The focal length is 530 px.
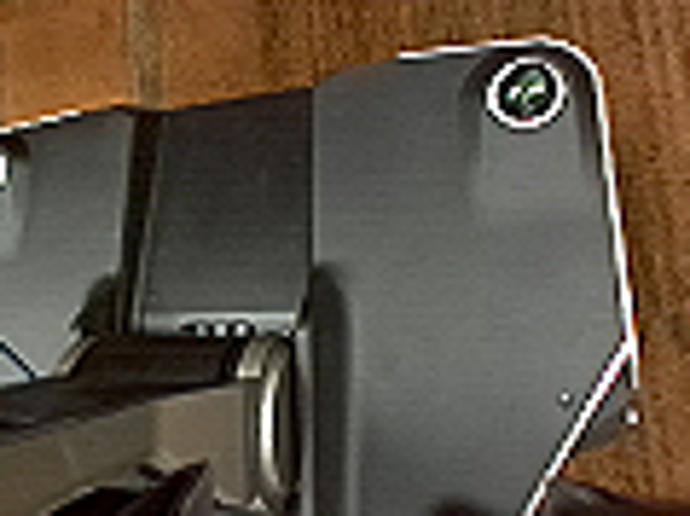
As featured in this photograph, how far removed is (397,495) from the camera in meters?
0.373

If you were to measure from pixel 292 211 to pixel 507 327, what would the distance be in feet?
0.676

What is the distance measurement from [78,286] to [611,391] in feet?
1.468

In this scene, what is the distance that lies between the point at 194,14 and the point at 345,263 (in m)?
0.588

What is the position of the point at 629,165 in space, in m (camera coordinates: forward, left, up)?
(0.644, -0.332, 0.109)

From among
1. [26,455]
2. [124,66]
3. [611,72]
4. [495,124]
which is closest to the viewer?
[26,455]

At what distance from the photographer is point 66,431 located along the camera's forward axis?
19.4 cm

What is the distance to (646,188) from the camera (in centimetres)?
63.7

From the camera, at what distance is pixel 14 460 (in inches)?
6.70

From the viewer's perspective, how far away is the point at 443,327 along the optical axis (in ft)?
1.293

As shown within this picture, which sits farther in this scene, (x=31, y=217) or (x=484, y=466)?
(x=31, y=217)

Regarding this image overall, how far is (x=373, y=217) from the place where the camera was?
1.385 ft

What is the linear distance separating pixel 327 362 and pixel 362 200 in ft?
0.438

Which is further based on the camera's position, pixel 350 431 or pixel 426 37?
pixel 426 37

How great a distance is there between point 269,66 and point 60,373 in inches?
21.90

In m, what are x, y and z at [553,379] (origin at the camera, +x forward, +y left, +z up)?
(0.373, -0.143, -0.084)

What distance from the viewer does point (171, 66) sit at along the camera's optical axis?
2.617ft

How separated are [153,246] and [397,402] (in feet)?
0.906

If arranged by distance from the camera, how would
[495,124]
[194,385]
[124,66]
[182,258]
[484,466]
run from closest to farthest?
[194,385], [484,466], [495,124], [182,258], [124,66]

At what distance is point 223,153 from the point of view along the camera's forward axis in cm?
51.3

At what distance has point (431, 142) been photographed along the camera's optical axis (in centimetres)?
42.6

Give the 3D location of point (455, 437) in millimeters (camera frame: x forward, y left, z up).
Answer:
(376, -77, -127)

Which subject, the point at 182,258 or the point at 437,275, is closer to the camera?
the point at 437,275
